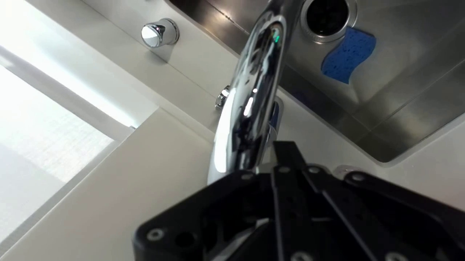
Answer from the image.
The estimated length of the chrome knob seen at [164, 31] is 7 centimetres.
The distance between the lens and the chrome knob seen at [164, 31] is 47 centimetres.
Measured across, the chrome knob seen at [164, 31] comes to 4 centimetres.
